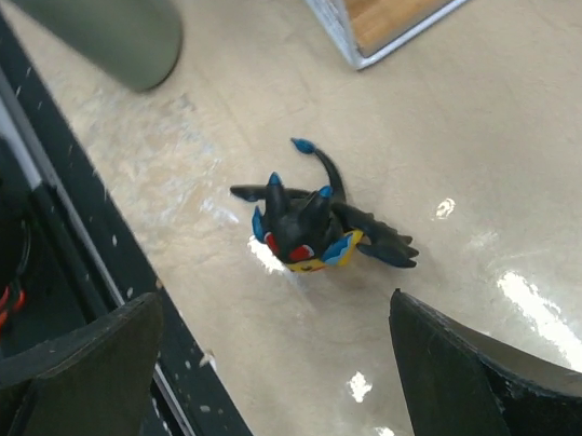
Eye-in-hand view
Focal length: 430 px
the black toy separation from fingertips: 38 millimetres
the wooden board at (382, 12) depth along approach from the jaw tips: 158 millimetres
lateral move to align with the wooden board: 57 millimetres to the right
